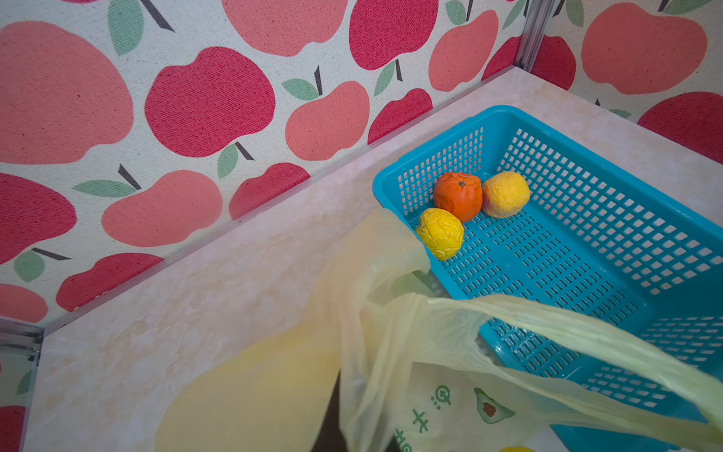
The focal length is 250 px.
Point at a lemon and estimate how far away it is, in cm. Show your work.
Location: (440, 231)
Edge pixels: (425, 211), (457, 251)
Size in pixels = √((457 − 425)² + (251 − 211)²) = 51 px
True size ≈ 6.9 cm
Distance = focal length × true size ÷ size in pixels = 250 × 6.9 ÷ 51 = 33.8 cm
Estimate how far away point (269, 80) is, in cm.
41.0
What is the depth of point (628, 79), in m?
0.504
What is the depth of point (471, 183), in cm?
37.8
